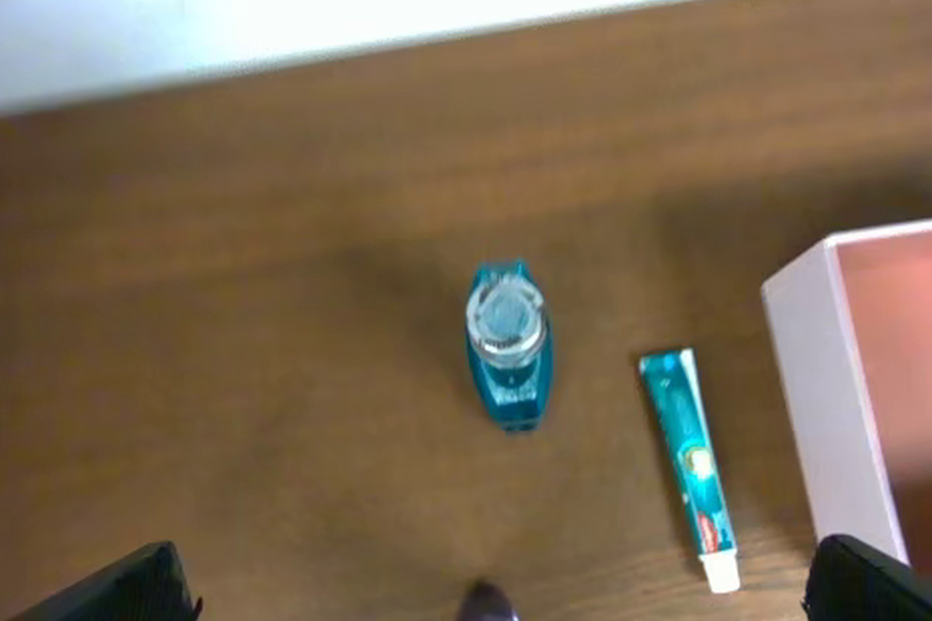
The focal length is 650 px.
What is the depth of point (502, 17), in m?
0.469
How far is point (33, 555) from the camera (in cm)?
40.8
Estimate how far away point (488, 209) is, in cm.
44.7
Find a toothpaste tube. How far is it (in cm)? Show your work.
Pixel: (668, 369)
Edges: (664, 354), (718, 592)
Size in the image = √((718 - 664)² + (592 - 354)²) = 244 px
Real size ≈ 14.6 cm
Depth = focal length · real size / size in the image = 650 · 14.6 / 244 = 38.9 cm
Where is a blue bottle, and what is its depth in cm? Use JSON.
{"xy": [508, 321], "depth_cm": 25.0}
